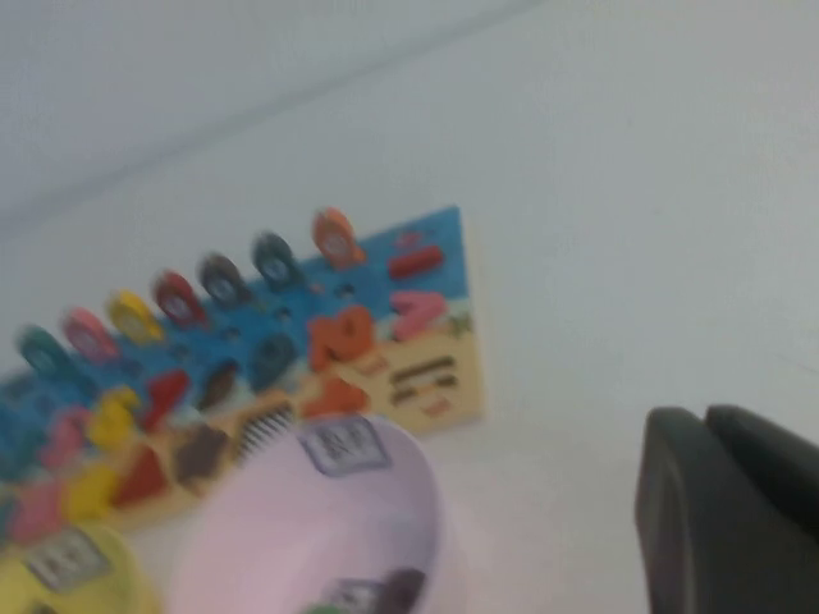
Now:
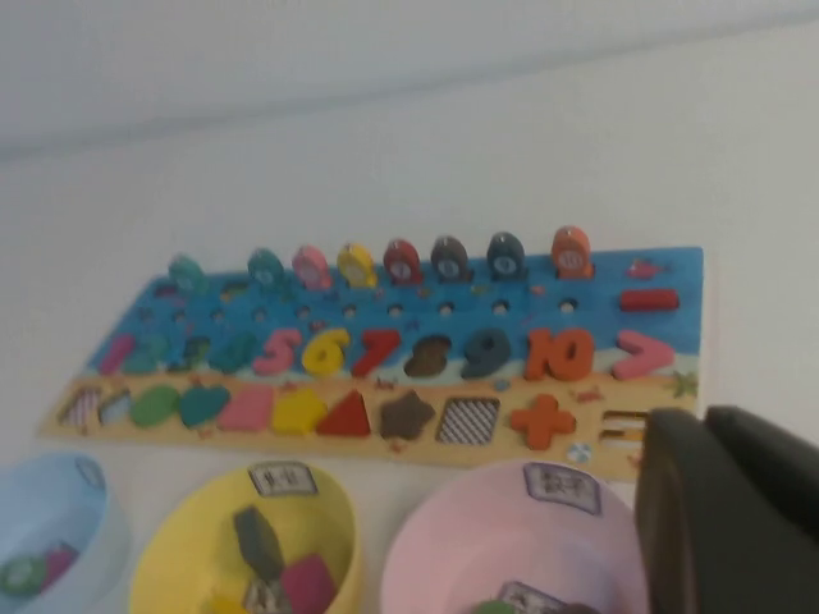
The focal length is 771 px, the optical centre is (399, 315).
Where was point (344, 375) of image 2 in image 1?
[135, 435]
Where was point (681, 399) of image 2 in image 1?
[461, 339]
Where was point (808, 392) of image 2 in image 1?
[571, 292]
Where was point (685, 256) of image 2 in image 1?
[443, 215]
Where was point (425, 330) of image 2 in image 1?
[211, 361]
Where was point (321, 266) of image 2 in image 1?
[97, 329]
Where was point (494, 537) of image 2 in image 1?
[297, 532]
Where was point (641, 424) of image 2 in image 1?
[432, 375]
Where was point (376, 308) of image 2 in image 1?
[161, 358]
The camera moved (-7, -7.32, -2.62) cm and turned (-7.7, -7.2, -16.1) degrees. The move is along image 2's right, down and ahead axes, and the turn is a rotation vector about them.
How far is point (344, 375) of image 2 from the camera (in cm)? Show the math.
Same point in image 1: (135, 435)
Lens distortion: small
Without the rotation = (135, 435) rotated by (7.7, 7.2, 16.1) degrees = (232, 268)
Shift in x = 232 - 344 = -112 px
Pixels from centre = 232 - 399 = -167 px
Depth = (focal length · move right - pixels from centre · move ahead) / shift = (771 · (-7) - (-167) · (-2.62)) / (-112) = (-5397 - 437.54) / (-112) = -5834.54 / (-112) = 52.1 cm
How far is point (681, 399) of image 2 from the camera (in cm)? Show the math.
Same point in image 1: (461, 339)
Lens distortion: small
Without the rotation = (461, 339) rotated by (7.7, 7.2, 16.1) degrees = (565, 266)
Shift in y = 266 - 399 = -133 px
Pixels from centre = 266 - 315 = -49 px
Depth = (focal length · move down - pixels from centre · move ahead) / shift = (771 · (-7.32) - (-49) · (-2.62)) / (-133) = (-5643.72 - 128.38) / (-133) = -5772.1 / (-133) = 43.4 cm
